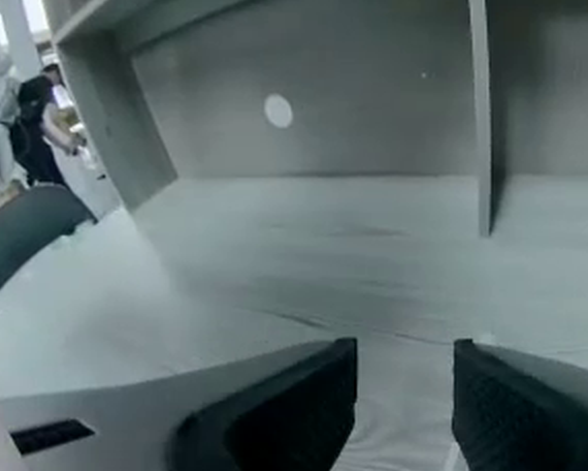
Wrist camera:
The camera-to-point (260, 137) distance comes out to 51 cm.
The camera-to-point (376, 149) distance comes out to 41 cm.
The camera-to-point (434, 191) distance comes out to 35 cm.
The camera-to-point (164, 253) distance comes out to 46 cm.
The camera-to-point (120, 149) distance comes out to 57 cm.
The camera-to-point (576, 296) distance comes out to 17 cm.
